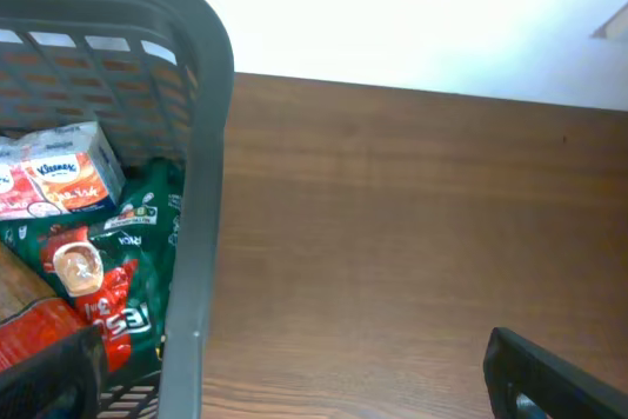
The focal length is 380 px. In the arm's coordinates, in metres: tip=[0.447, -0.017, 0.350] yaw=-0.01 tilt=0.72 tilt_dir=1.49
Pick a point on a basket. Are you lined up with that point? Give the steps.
Basket: pixel (42, 61)
Spot straight below the gripper: (277, 326)
Offset right in the picture ≈ -0.181 m
Offset up in the picture ≈ 0.188 m
Picture right, in the arm's axes = (cos(yaw), sin(yaw)) = (cos(-0.01), sin(-0.01)) = (1.000, -0.010)
Picture up, in the arm's axes = (-sin(yaw), cos(yaw)) = (0.010, 1.000)
Move = offset right × picture right + offset up × picture up = -0.181 × (1.000, -0.010) + 0.188 × (0.010, 1.000) = (-0.179, 0.190) m
Target = tip + move = (0.447, -0.017) + (-0.179, 0.190) = (0.268, 0.173) m
Distance to move = √((-0.179)² + 0.190²) = 0.261 m
Lined up (within 0.02 m)? 0.261 ≥ 0.02, so no
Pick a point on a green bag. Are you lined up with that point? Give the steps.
Green bag: pixel (100, 253)
Spot straight below the gripper: (277, 326)
Offset right in the picture ≈ -0.159 m
Offset up in the picture ≈ 0.061 m
Picture right, in the arm's axes = (cos(yaw), sin(yaw)) = (cos(-0.01), sin(-0.01)) = (1.000, -0.010)
Picture up, in the arm's axes = (-sin(yaw), cos(yaw)) = (0.010, 1.000)
Move = offset right × picture right + offset up × picture up = -0.159 × (1.000, -0.010) + 0.061 × (0.010, 1.000) = (-0.158, 0.063) m
Target = tip + move = (0.447, -0.017) + (-0.158, 0.063) = (0.289, 0.046) m
Distance to move = √((-0.158)² + 0.063²) = 0.170 m
Lined up (within 0.02 m)? 0.170 ≥ 0.02, so no
